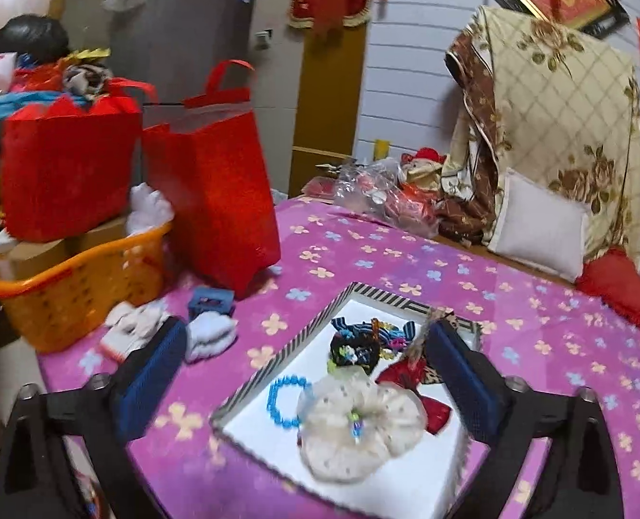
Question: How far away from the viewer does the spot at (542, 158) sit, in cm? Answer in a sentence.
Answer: The distance from the camera to the spot at (542, 158) is 86.1 centimeters.

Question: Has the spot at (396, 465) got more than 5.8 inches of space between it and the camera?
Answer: yes

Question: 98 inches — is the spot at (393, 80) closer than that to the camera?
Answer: yes

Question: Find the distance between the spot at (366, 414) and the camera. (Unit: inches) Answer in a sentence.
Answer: The z-distance from the camera to the spot at (366, 414) is 10.0 inches.

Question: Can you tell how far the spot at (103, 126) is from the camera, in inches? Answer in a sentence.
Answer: The range from the camera to the spot at (103, 126) is 9.6 inches.

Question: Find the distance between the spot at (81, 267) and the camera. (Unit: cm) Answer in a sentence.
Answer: From the viewpoint of this photo, the spot at (81, 267) is 27.2 centimeters away.

